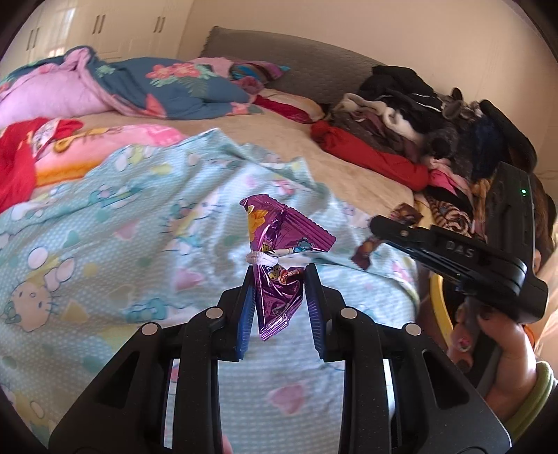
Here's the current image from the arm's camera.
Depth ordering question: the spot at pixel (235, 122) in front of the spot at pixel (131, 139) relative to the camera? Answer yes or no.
no

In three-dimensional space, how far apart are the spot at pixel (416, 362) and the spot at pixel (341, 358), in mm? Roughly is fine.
Around 27 millimeters, point to point.

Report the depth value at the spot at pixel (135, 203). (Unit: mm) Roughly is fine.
About 261 millimeters.

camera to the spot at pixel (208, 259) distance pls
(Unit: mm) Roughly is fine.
About 241 millimeters.

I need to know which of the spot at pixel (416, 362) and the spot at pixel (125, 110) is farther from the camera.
Farther: the spot at pixel (125, 110)

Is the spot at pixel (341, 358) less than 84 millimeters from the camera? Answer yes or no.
yes

